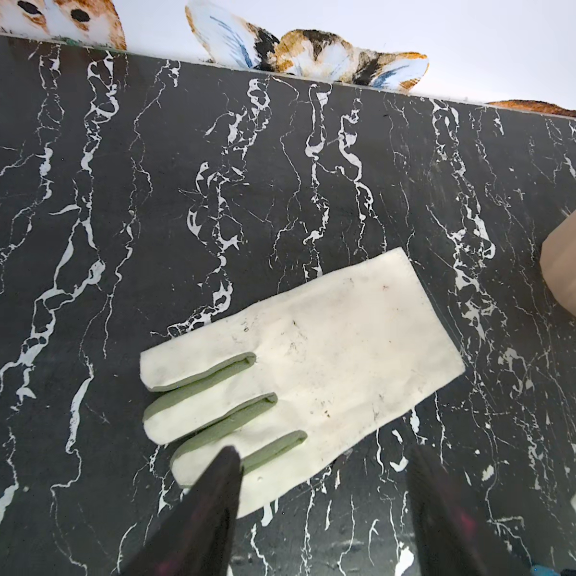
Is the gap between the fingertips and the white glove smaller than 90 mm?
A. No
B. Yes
A
